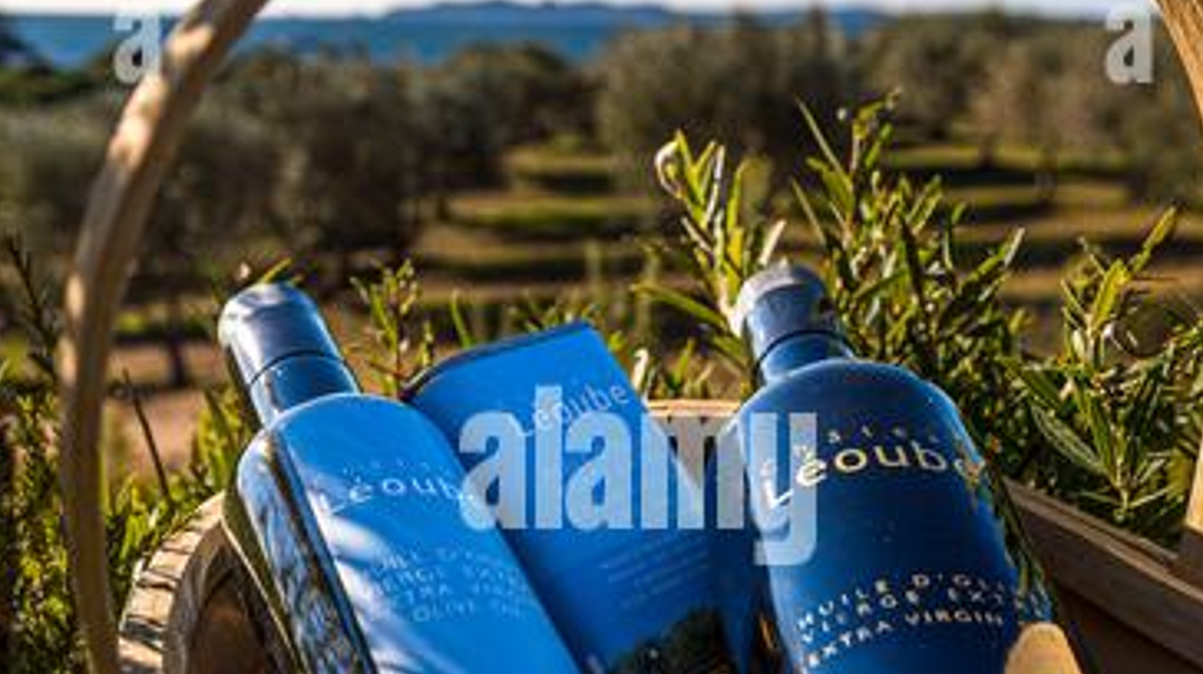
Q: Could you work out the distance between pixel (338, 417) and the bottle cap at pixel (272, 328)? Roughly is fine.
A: 0.06 metres
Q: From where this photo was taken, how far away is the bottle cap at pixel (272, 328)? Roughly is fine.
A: 0.80 metres
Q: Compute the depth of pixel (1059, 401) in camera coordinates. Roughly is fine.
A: 0.87 metres
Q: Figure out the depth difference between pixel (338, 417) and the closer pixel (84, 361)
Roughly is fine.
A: 0.13 metres
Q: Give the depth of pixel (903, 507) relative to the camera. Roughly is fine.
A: 0.72 metres
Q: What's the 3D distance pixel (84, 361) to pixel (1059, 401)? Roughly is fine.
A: 0.38 metres
